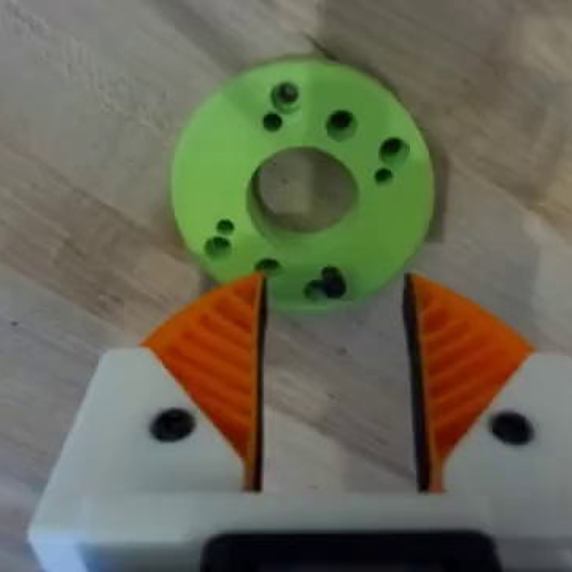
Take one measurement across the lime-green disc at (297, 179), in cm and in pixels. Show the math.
Real size ≈ 8.6 cm
Edges: (189, 124), (419, 243)
Size in the image = √((419 - 189)² + (243 - 124)²) = 259 px
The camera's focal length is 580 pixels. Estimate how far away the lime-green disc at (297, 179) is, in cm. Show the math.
Distance = focal length · real size / size in the image = 580 · 8.6 / 259 = 19.3 cm
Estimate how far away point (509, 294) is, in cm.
23.8
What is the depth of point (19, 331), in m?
0.239
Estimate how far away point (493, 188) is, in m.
0.216
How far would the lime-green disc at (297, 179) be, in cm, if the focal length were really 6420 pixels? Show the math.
Distance = focal length · real size / size in the image = 6420 · 8.6 / 259 = 213.2 cm
